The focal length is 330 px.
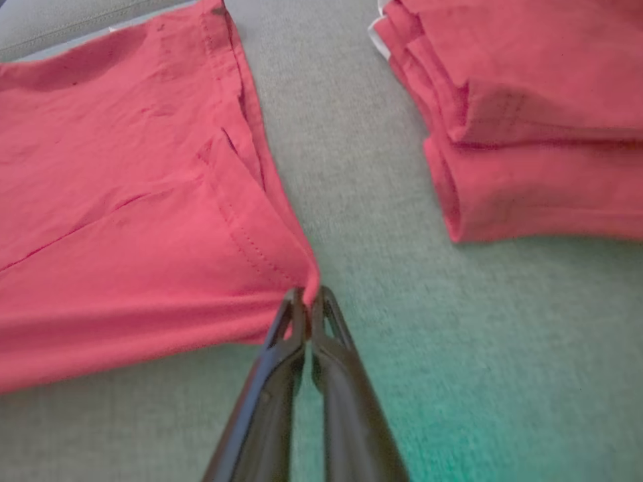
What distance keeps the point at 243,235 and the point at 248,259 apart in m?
0.010

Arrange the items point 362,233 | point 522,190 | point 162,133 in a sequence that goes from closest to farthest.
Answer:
point 522,190, point 362,233, point 162,133

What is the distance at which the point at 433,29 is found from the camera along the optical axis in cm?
13.8

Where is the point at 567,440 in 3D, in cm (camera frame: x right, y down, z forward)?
(7.2, 5.9, 9.9)

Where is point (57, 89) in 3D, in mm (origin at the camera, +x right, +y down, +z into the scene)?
(-170, -98, 201)

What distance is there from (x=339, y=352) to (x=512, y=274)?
8.2cm

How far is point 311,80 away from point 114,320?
0.505ft

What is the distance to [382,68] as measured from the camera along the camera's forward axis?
183 mm

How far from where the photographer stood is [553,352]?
0.362ft

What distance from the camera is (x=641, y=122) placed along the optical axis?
10.6cm

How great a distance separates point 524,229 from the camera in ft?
0.401

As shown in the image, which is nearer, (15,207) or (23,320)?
(23,320)

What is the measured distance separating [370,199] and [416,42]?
0.079m

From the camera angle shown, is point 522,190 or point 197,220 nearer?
point 522,190

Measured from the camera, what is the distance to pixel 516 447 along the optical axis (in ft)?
0.327

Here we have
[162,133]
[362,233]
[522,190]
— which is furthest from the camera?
[162,133]

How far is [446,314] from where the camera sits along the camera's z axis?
119 mm

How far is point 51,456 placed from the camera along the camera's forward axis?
0.111 meters

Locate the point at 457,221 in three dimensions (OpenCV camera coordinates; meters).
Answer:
(0.051, -0.007, 0.128)

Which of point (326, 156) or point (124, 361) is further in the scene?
point (326, 156)

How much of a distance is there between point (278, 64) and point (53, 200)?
14.3 centimetres

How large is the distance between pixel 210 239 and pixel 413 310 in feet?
0.268

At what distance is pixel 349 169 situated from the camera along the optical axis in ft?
0.496
